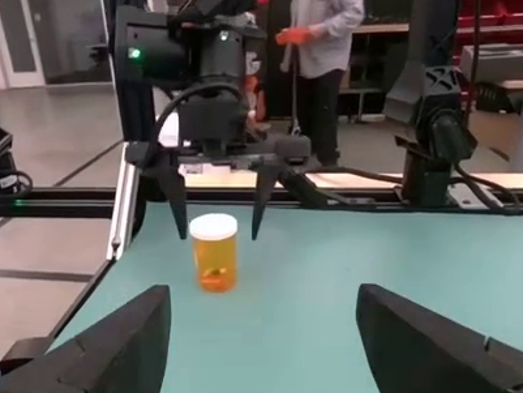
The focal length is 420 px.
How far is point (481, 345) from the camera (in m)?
0.07
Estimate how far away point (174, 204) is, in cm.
43.0
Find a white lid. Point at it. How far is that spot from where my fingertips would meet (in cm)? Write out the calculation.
Where the fingertips would meet: pixel (263, 300), depth: about 10.9 cm
White lid: pixel (214, 226), depth: about 39.8 cm
Ahead = object depth - fingertip depth = 39.8 - 10.9 = 28.9 cm
Right of the fingertips: about -1.8 cm
Down from the fingertips: about -2.0 cm
Total distance = sqrt(ahead^2 + right^2 + down^2) = sqrt(28.9^2 + (-1.8)^2 + (-2.0)^2) = 29.0 cm
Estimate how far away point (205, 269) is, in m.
0.40
